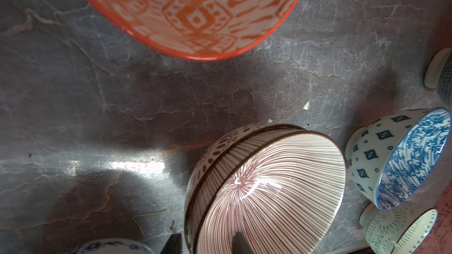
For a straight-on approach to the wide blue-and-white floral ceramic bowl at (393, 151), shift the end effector 181 millimeters to the right and 8 millimeters up.
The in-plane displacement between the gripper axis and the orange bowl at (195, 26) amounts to 6 millimeters to the left and 101 millimeters up.
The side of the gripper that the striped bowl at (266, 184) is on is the right.
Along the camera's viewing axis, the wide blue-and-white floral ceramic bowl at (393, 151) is 165 millimeters out.
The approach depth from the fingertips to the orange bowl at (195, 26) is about 57 millimeters.
